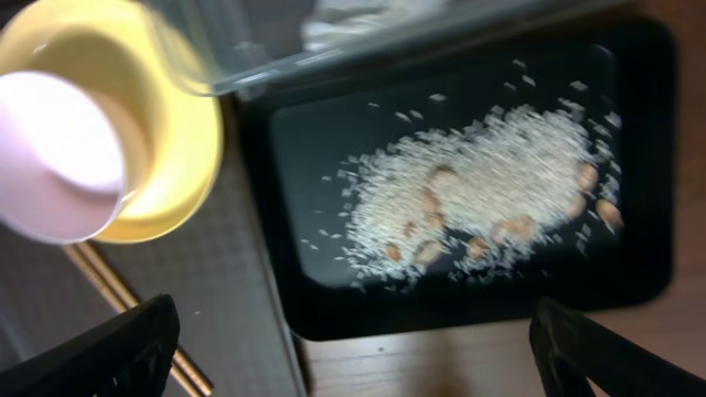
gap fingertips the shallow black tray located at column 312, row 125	201mm
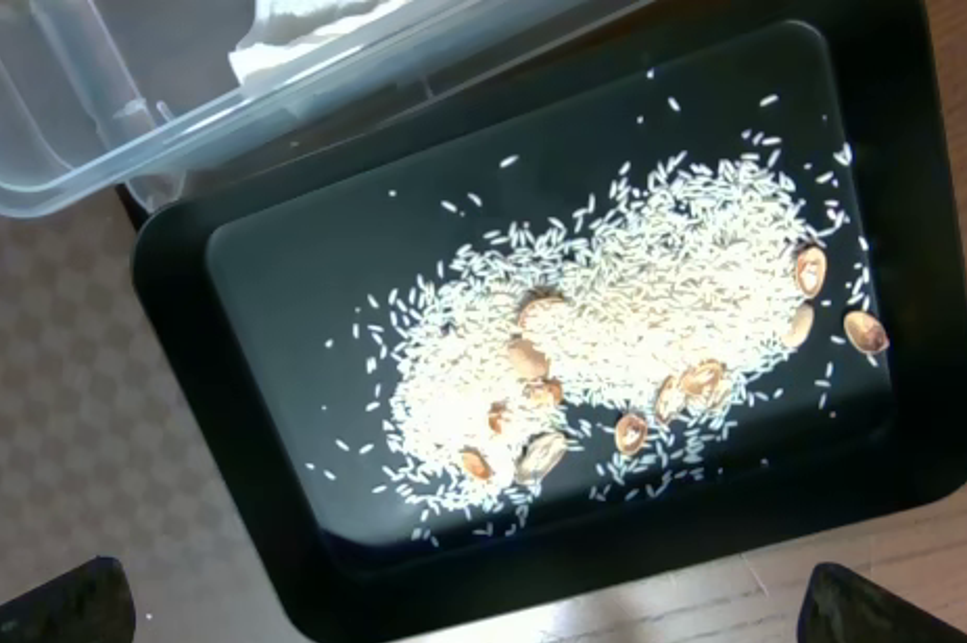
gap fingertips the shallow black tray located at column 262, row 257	213mm
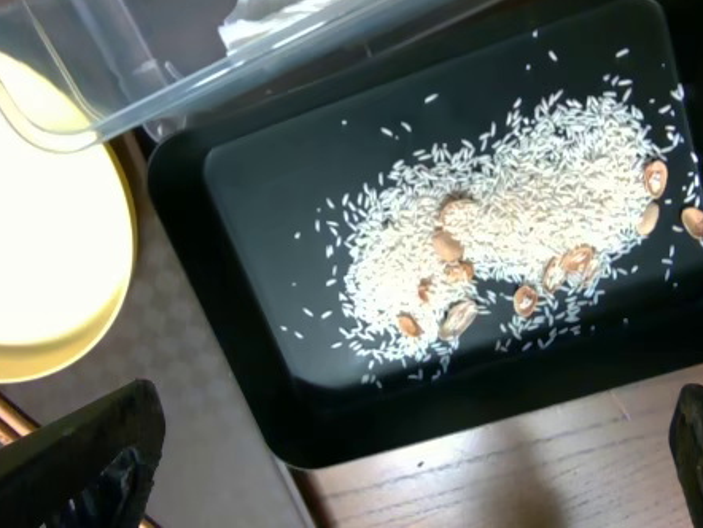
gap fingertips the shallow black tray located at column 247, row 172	214mm
